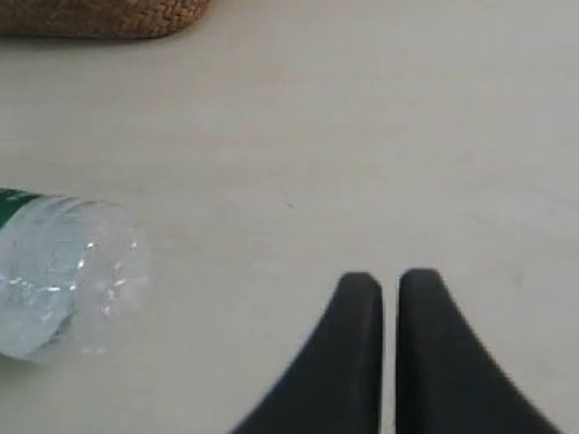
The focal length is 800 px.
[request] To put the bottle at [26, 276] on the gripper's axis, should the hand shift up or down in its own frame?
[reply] down
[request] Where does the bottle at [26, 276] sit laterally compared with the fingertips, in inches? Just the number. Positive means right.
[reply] -5.1
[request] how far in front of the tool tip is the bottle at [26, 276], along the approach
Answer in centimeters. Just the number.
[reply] 15.0
